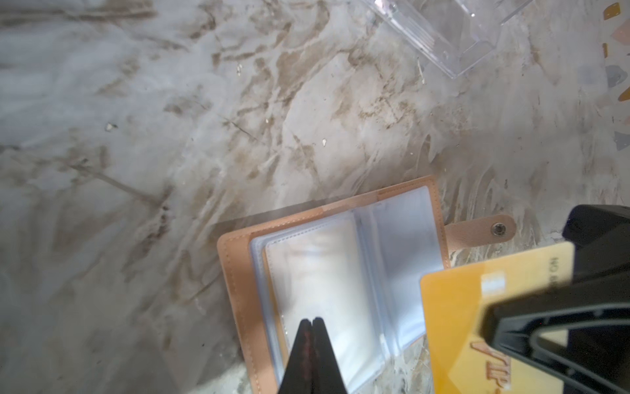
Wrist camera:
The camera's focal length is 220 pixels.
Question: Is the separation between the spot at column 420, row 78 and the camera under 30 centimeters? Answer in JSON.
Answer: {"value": true}

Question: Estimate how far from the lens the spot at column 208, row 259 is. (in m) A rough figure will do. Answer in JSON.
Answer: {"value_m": 0.11}

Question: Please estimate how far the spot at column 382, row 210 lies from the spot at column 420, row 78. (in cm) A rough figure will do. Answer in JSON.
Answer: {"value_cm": 11}

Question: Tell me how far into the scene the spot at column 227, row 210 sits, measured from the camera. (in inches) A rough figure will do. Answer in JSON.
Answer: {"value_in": 4}

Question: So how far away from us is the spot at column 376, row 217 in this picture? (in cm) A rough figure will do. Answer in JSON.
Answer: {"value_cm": 14}

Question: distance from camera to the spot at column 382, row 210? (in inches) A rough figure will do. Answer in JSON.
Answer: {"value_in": 6}

